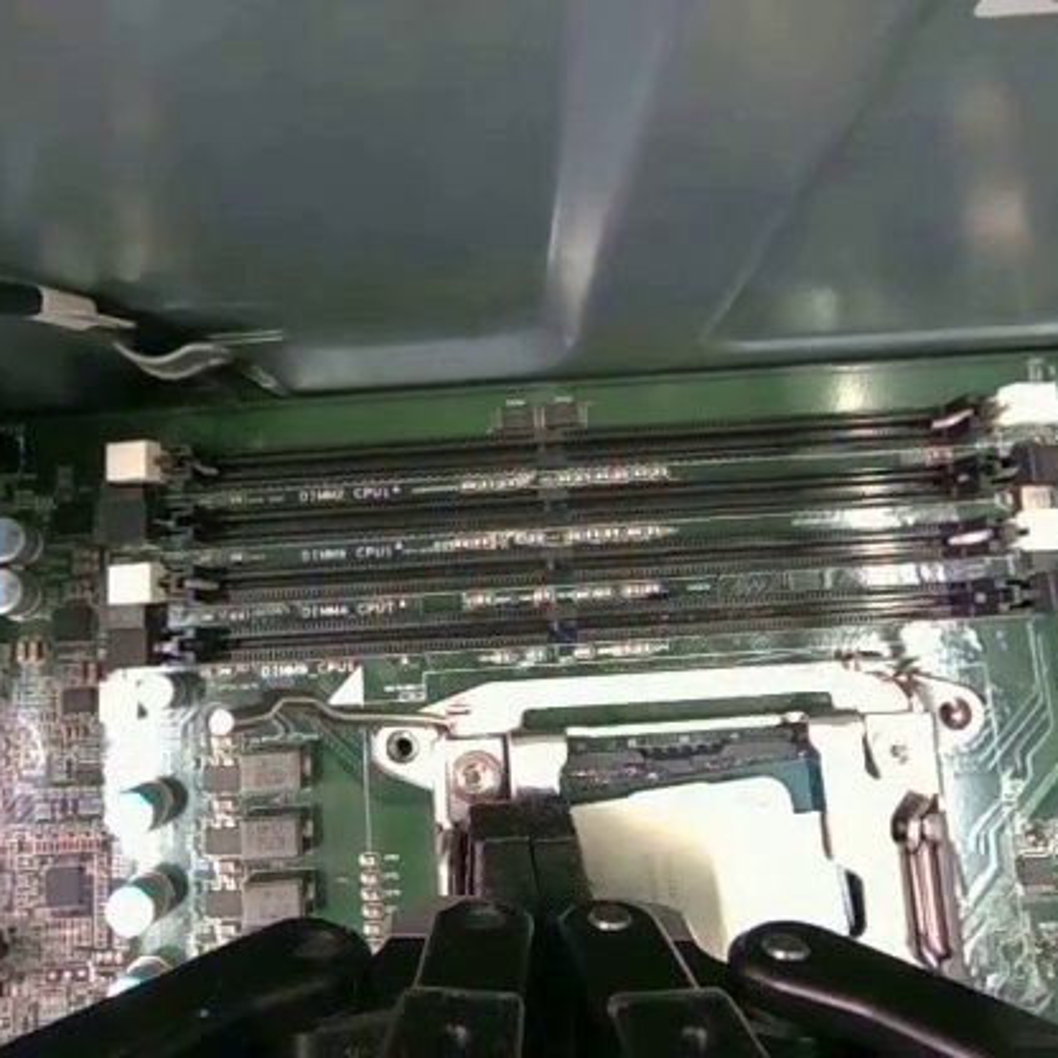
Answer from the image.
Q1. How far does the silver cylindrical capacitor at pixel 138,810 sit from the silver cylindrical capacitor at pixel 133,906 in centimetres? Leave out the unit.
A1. 1.5

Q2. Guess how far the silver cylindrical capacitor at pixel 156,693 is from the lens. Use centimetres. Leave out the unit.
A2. 16.8

